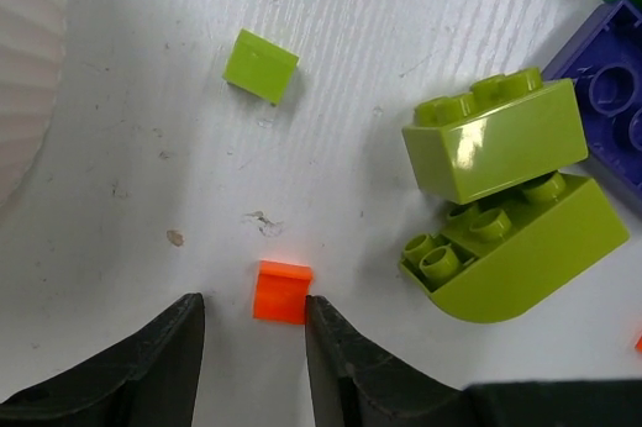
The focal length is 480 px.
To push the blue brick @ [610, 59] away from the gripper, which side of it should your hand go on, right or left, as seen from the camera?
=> left
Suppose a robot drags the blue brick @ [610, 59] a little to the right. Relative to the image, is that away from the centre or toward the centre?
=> away from the centre
